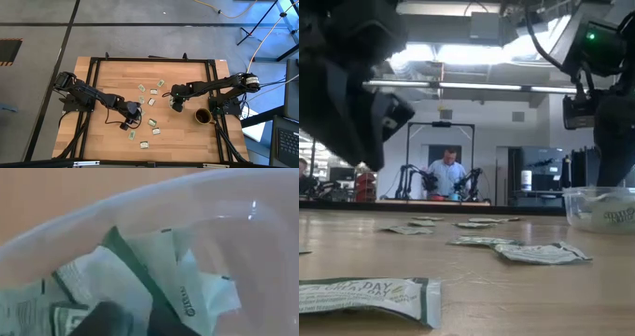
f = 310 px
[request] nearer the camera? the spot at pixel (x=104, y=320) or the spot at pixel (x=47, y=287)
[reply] the spot at pixel (x=104, y=320)
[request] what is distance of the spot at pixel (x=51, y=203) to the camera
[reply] about 14.4 cm
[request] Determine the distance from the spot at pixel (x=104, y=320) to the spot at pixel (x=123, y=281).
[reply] about 4.3 cm
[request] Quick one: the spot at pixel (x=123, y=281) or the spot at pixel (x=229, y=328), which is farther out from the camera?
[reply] the spot at pixel (x=229, y=328)
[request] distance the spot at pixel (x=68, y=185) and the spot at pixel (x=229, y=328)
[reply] about 10.0 cm
